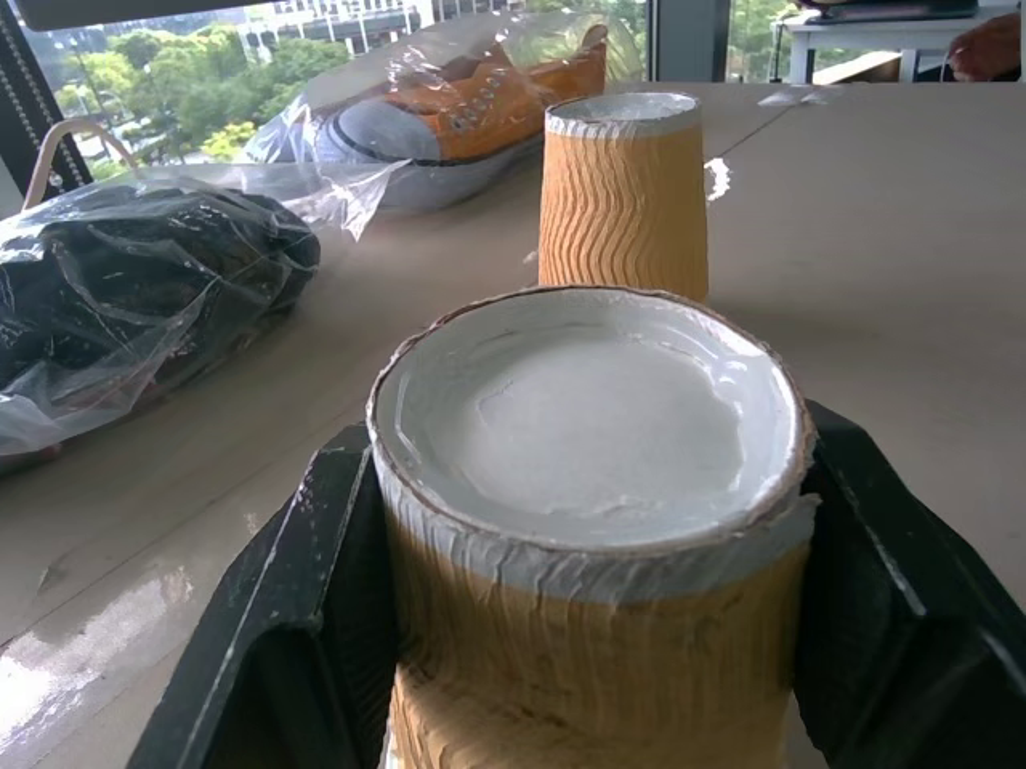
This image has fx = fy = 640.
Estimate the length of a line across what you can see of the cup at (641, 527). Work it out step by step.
True size ~ 4.6 cm
Edge pixels: (388, 527), (813, 527)
Apparent size = 813 - 388 = 425 px
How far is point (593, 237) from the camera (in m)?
0.199
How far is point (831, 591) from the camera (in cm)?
6.8
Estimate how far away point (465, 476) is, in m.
0.069
